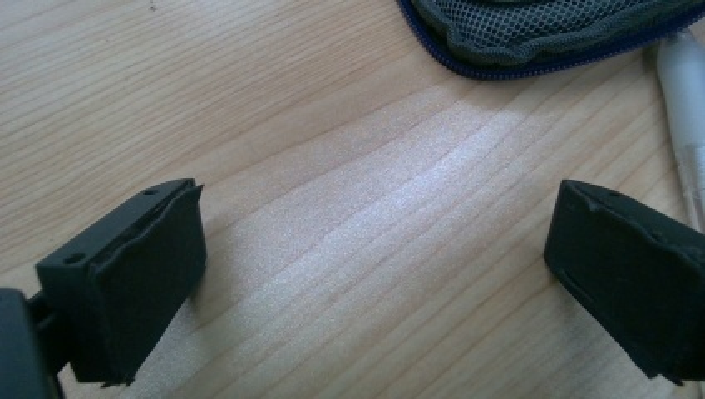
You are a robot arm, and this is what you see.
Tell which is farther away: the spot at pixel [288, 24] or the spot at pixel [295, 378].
The spot at pixel [288, 24].

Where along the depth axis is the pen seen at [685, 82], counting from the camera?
Approx. 11.2 centimetres.

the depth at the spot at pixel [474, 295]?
Approx. 9.4 centimetres.

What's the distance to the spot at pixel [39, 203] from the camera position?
Approx. 10.3 centimetres.

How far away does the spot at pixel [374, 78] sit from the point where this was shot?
Approx. 12.2 centimetres.

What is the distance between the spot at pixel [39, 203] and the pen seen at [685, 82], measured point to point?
Approx. 19.8 centimetres.

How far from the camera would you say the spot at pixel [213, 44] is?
Approx. 12.7 centimetres.

